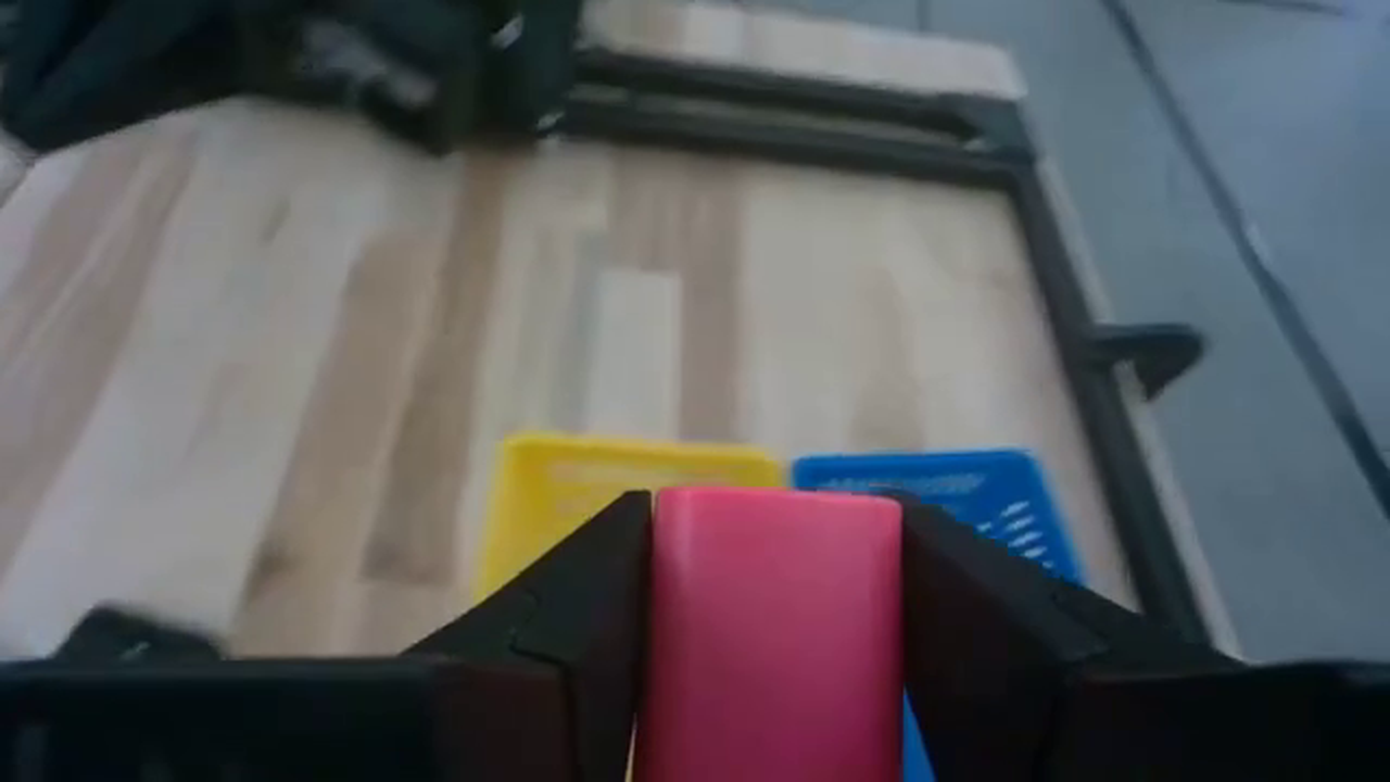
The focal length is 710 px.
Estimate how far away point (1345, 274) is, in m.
1.918
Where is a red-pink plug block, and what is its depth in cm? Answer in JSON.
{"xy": [774, 633], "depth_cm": 8.5}
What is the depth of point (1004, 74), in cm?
56.6
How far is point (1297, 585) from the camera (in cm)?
138.6
